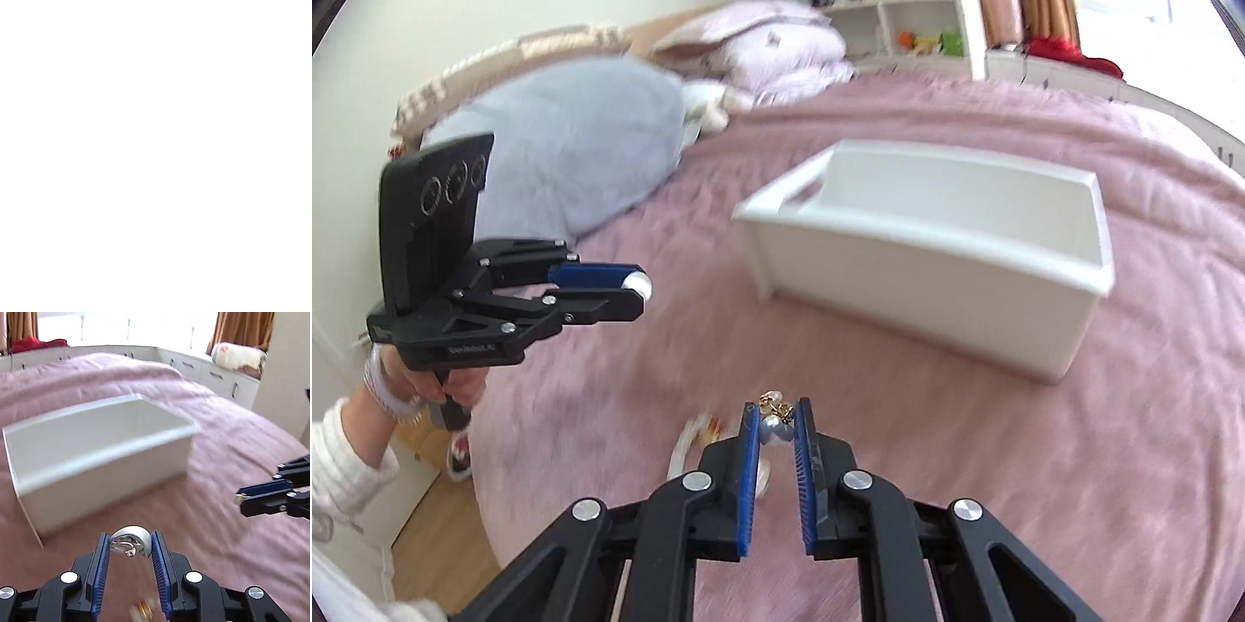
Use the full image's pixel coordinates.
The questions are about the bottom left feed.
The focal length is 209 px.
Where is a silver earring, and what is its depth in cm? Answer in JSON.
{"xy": [131, 544], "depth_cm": 11.9}
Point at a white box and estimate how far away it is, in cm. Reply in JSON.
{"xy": [98, 462], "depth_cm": 23.5}
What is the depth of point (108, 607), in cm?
20.0
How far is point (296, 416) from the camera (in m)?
0.851
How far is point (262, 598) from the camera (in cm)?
6.0
